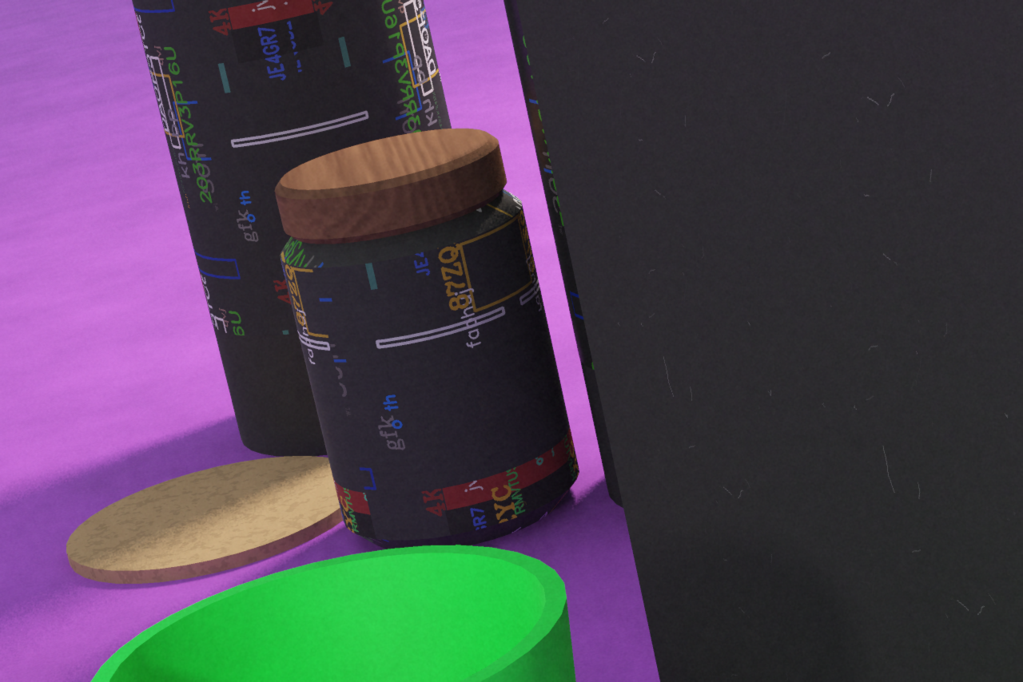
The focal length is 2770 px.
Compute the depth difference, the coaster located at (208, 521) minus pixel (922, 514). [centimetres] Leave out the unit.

36.8

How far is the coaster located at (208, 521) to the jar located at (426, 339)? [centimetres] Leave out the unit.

11.4

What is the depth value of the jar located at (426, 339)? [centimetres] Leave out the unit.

72.8

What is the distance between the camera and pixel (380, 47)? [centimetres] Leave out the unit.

83.4

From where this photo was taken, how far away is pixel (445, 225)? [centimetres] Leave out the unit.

72.7

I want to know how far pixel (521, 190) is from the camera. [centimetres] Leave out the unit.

116.4

